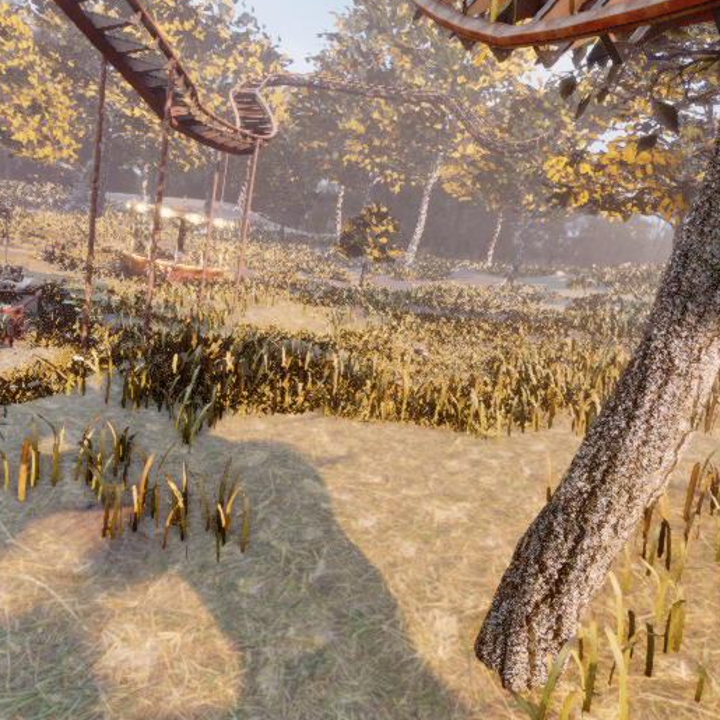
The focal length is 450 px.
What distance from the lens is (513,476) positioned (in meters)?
9.22

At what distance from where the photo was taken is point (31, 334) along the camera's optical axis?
1619cm

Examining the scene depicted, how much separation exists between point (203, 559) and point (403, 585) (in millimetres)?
2784

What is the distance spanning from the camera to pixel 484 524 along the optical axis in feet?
24.9

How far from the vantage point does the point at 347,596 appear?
597cm

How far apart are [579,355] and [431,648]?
1462cm

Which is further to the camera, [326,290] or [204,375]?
[326,290]

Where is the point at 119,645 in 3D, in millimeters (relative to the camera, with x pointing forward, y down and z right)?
(4901, 3063, -2605)

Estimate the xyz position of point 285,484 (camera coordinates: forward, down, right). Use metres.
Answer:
(8.46, 2.31, -1.40)

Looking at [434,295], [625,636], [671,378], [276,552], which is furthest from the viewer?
[434,295]

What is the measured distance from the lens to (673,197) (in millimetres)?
17512

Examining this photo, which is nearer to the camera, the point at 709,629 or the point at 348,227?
the point at 709,629

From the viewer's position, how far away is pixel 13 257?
2903cm

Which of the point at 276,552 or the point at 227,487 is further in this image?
the point at 227,487

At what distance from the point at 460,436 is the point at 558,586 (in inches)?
265

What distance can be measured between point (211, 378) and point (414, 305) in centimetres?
2119

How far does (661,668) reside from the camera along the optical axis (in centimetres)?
513

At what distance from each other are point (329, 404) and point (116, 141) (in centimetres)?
6053

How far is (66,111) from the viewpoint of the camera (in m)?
40.0

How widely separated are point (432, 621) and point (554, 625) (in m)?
1.61

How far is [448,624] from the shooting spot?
5.62 metres

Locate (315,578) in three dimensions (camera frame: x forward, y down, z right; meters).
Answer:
(6.24, 2.96, -0.62)

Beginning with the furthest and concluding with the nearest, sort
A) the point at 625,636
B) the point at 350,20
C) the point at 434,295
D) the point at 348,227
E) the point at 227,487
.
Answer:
the point at 350,20, the point at 348,227, the point at 434,295, the point at 227,487, the point at 625,636
